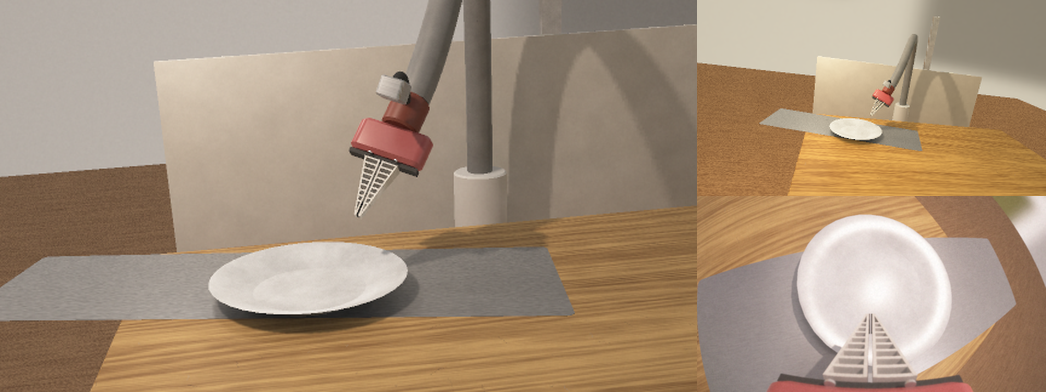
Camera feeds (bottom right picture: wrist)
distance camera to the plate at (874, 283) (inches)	8.9
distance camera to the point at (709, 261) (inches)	6.5
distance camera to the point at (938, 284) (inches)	9.7
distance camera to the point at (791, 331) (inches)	7.1
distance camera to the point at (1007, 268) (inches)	69.7
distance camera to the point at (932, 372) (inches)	8.4
